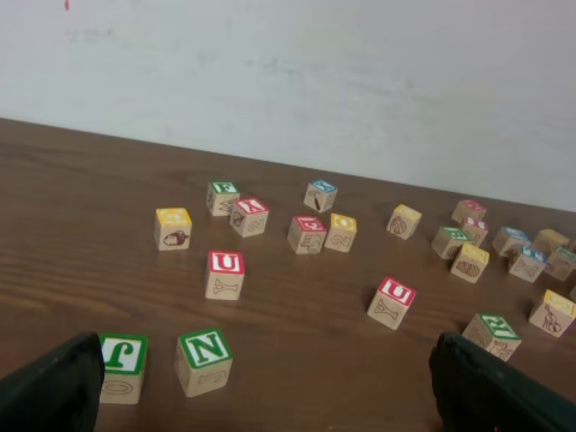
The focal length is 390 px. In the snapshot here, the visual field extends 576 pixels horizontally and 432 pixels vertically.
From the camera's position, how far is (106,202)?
422mm

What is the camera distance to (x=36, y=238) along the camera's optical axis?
0.346m

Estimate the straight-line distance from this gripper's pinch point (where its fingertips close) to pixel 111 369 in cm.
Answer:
17.4

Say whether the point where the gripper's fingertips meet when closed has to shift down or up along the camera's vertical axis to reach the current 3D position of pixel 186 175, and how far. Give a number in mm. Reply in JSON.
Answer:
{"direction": "up", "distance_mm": 88}

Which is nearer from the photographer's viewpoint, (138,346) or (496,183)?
(138,346)

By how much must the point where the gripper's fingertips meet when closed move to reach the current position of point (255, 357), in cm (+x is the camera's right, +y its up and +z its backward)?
(-1.9, -7.4, -20.3)

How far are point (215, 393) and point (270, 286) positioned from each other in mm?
125

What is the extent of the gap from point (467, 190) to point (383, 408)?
0.522 metres

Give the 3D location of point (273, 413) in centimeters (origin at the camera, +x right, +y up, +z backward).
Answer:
(-1.0, -13.4, -26.3)

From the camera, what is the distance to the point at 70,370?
0.260 ft

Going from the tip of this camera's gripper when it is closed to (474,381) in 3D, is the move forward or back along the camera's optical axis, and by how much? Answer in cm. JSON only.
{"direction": "back", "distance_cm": 1.9}

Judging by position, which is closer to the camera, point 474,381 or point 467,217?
point 474,381

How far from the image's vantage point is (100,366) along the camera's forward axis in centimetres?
9.4

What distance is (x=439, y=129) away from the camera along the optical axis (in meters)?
0.641

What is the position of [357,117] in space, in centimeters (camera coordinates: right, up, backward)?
(10.5, 15.3, -61.1)

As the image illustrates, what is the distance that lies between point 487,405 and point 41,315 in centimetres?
30.6

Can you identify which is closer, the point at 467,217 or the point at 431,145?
the point at 467,217

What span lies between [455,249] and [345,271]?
158mm

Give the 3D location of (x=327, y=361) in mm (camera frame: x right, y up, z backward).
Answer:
(31, -116, -312)

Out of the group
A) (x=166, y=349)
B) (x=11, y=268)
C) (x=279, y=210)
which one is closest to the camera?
(x=166, y=349)

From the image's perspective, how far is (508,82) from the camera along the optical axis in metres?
0.616

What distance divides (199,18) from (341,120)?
251 mm

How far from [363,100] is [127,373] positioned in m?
0.505

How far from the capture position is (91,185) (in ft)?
1.451

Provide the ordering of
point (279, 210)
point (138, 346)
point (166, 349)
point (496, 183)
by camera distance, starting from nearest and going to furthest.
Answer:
point (138, 346) → point (166, 349) → point (279, 210) → point (496, 183)

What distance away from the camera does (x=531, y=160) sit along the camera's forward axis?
0.694m

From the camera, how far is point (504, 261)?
20.89 inches
